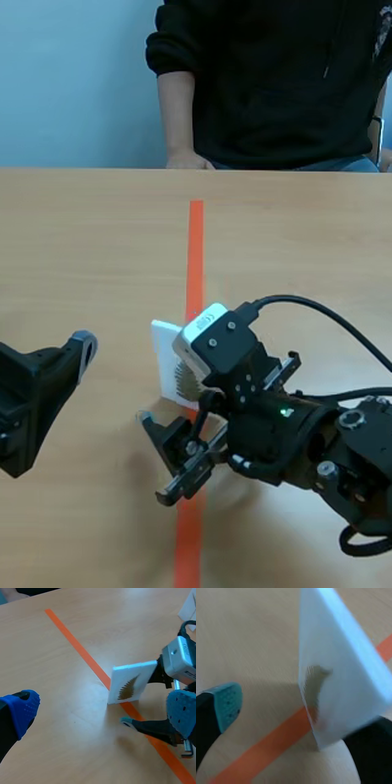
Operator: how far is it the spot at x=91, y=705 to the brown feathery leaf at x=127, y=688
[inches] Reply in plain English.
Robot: The vector from the spot at x=91, y=705 to the brown feathery leaf at x=127, y=688 has a length of 3.1 in.
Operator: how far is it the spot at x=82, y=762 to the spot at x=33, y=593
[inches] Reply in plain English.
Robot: The vector from the spot at x=82, y=762 to the spot at x=33, y=593 has a length of 29.8 in.
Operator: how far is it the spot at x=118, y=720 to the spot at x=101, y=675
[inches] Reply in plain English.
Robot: The vector from the spot at x=118, y=720 to the spot at x=101, y=675 has a length of 4.0 in.
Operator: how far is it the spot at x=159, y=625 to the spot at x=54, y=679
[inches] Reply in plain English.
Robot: The vector from the spot at x=159, y=625 to the spot at x=54, y=679 has a length of 12.3 in.
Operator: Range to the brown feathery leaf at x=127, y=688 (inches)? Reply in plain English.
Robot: From the viewpoint of this photo, the brown feathery leaf at x=127, y=688 is 10.5 in away.
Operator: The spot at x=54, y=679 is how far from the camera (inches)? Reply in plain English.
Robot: The spot at x=54, y=679 sits 13.1 in from the camera.
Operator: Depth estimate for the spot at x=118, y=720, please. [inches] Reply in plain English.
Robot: Along the camera's viewing axis, the spot at x=118, y=720 is 11.5 in out.
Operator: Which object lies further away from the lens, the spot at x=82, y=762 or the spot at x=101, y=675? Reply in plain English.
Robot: From the camera's viewpoint, the farther of the spot at x=82, y=762 and the spot at x=101, y=675 is the spot at x=101, y=675.
